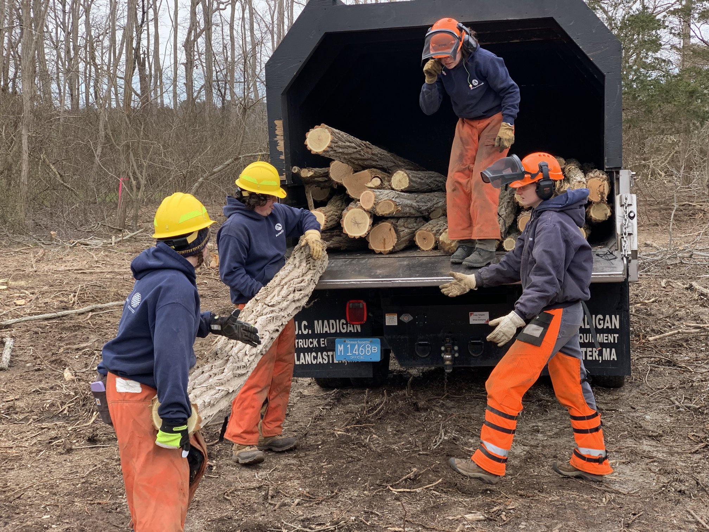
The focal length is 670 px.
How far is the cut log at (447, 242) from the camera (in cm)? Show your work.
Opposite edges: (447, 228), (447, 253)
True size ≈ 19.9 cm
Apparent size = 253 - 228 = 25 px
Depth = focal length × true size / apparent size = 670 × 19.9 / 25 = 533.3 cm
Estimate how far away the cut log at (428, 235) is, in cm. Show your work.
Opposite edges: (416, 244), (446, 218)
True size ≈ 32.1 cm
Apparent size = √((446 - 416)² + (244 - 218)²) = 40 px
Depth = focal length × true size / apparent size = 670 × 32.1 / 40 = 537.7 cm
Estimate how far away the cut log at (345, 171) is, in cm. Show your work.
Opposite edges: (329, 169), (361, 169)
True size ≈ 26.4 cm
Apparent size = 361 - 329 = 32 px
Depth = focal length × true size / apparent size = 670 × 26.4 / 32 = 552.8 cm
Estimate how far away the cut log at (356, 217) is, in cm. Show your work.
Opposite edges: (358, 202), (358, 238)
True size ≈ 28.3 cm
Apparent size = 238 - 202 = 36 px
Depth = focal length × true size / apparent size = 670 × 28.3 / 36 = 526.7 cm
